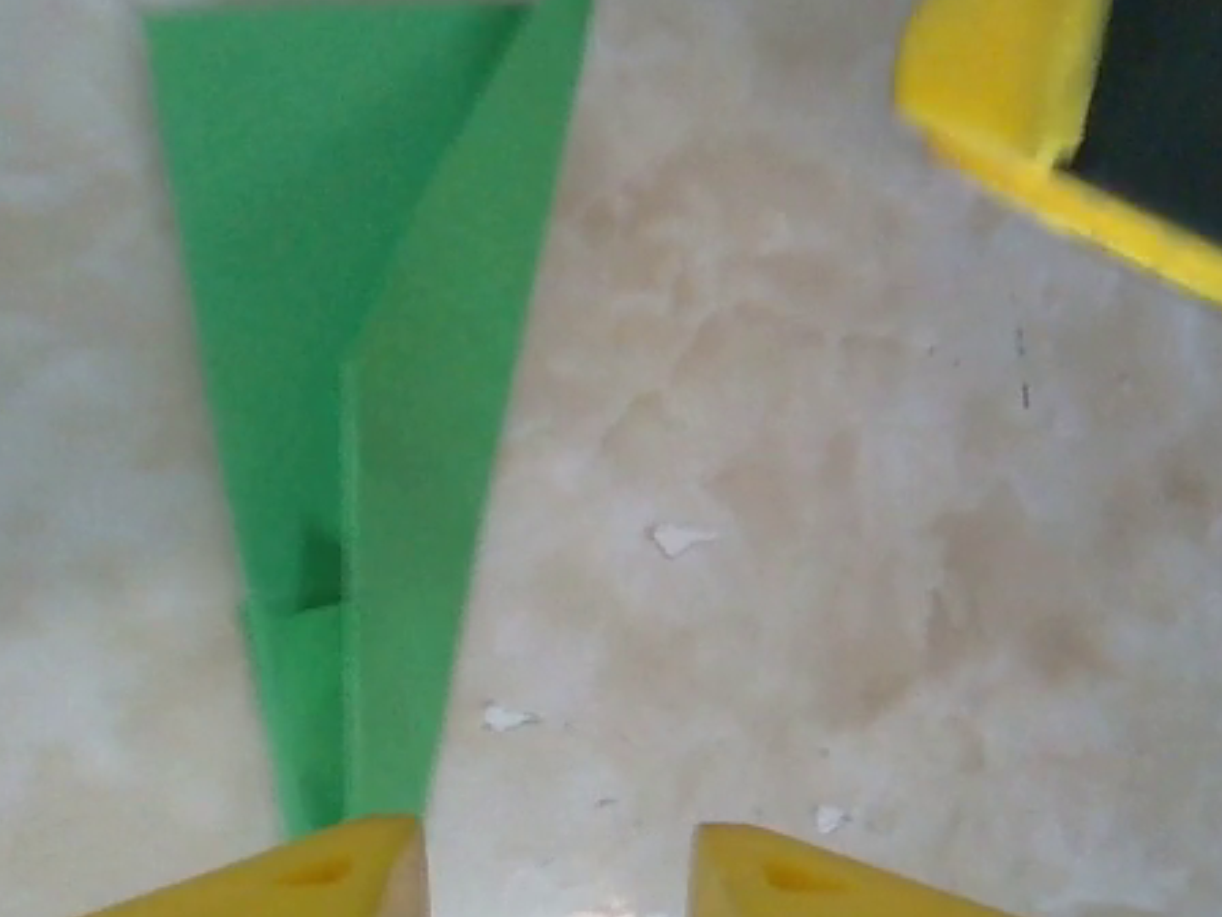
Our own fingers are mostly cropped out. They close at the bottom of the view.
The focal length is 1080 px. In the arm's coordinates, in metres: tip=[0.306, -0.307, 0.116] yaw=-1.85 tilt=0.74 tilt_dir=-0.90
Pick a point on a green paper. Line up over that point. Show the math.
Green paper: at (364, 148)
Spot straight below the gripper: (274, 750)
Error right in the image ≈ 0.011 m
Error up in the image ≈ 0.108 m
Image right, in the arm's axes = (cos(yaw), sin(yaw)) = (cos(-1.85), sin(-1.85)) = (-0.276, -0.961)
Image up, in the arm's axes = (-sin(yaw), cos(yaw)) = (0.961, -0.276)
Move = error right × image right + error up × image up = 0.011 × (-0.276, -0.961) + 0.108 × (0.961, -0.276) = (0.101, -0.040) m
Target = tip + move = (0.306, -0.307) + (0.101, -0.040) = (0.407, -0.347) m
Length of the move = √(0.101² + (-0.040)²) = 0.109 m
Lined up before moving (within 0.02 m)? 0.109 ≥ 0.02, so no
